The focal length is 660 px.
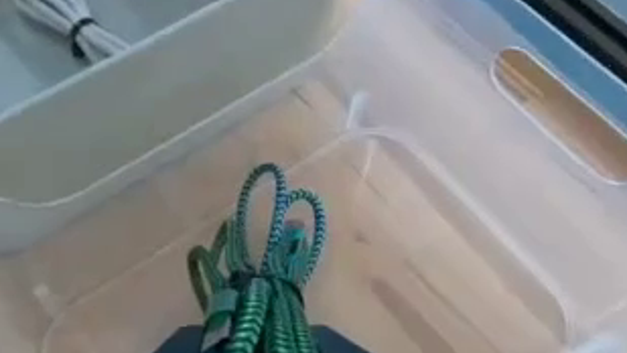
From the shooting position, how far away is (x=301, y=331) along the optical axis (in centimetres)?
10.0

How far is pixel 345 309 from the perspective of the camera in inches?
9.76

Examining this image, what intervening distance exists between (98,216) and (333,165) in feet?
0.324

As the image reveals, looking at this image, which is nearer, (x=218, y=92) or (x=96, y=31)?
(x=218, y=92)

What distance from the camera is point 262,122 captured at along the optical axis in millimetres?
287

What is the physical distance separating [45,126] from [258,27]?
8.1cm

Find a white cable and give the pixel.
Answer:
(61, 21)

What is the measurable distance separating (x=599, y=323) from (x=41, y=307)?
0.679 ft

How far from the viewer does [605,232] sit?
0.916ft

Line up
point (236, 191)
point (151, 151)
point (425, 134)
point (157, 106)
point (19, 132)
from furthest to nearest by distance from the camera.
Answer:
1. point (425, 134)
2. point (236, 191)
3. point (151, 151)
4. point (157, 106)
5. point (19, 132)

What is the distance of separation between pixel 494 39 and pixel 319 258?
0.138m

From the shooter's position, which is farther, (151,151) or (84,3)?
(84,3)

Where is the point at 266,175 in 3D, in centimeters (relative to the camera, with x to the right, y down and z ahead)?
(-2.0, 0.0, 27.1)

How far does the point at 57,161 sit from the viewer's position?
211mm

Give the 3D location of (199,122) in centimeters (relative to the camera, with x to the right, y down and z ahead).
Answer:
(-4.4, -2.1, 25.3)

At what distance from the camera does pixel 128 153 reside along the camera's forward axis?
0.235 metres

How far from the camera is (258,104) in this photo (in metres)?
0.277

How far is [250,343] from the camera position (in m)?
0.094

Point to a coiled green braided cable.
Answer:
(260, 349)
